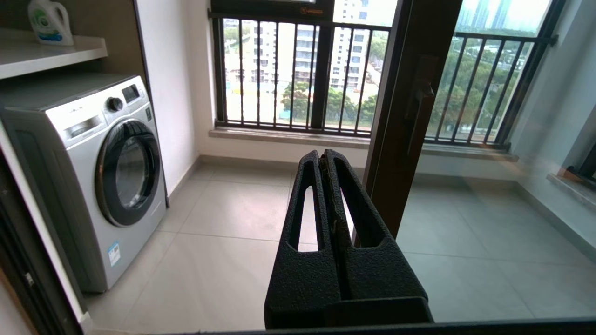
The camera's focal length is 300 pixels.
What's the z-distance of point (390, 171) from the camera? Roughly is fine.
The depth is 25 in.
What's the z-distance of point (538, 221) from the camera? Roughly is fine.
The depth is 77 in.
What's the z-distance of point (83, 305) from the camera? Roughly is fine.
The depth is 45 in.
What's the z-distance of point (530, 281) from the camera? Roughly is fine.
The depth is 62 in.
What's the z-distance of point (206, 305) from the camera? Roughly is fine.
The depth is 52 in.
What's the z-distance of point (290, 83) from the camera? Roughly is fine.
The depth is 86 in.
